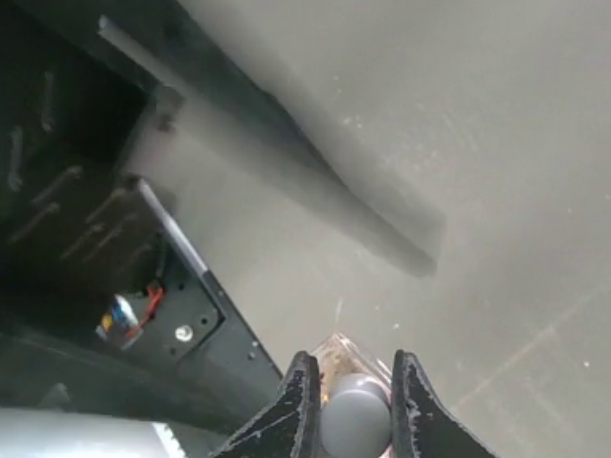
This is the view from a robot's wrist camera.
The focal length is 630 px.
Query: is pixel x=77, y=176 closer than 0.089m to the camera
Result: No.
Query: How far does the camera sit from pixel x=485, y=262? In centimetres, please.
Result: 45.3cm.
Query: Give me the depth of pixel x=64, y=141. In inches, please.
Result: 5.8in.
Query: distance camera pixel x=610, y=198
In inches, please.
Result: 16.5in.
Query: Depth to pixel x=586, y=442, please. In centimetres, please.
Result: 39.8cm.
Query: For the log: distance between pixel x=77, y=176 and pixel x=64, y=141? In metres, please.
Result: 0.011m.
